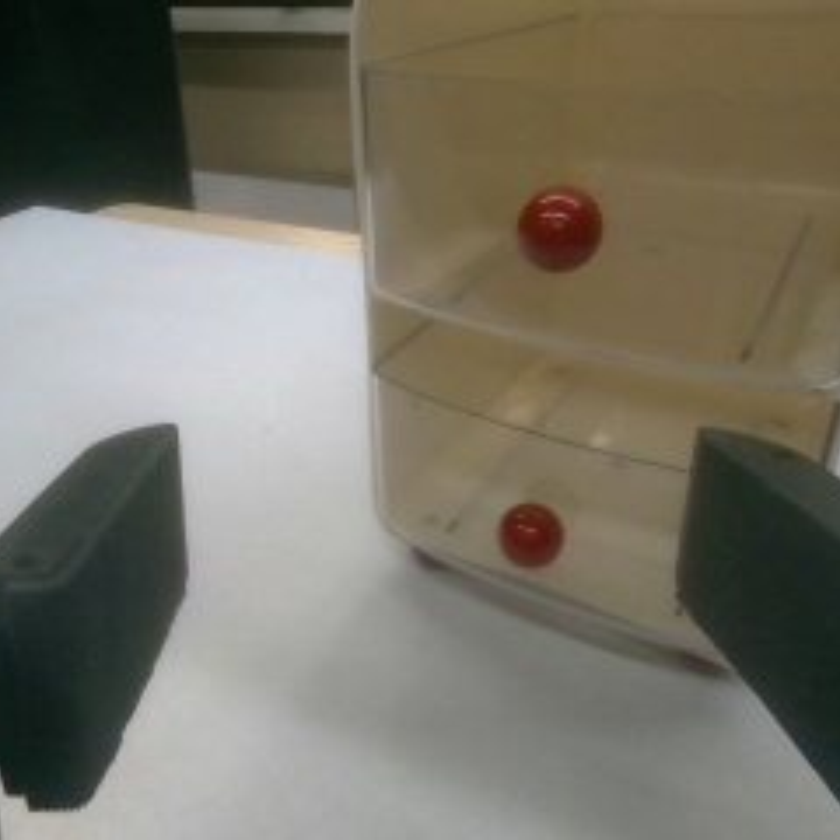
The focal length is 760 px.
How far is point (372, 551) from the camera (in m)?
0.28
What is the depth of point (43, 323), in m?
0.47
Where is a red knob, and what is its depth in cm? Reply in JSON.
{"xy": [530, 533], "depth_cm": 19.5}
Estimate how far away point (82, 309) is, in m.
0.48
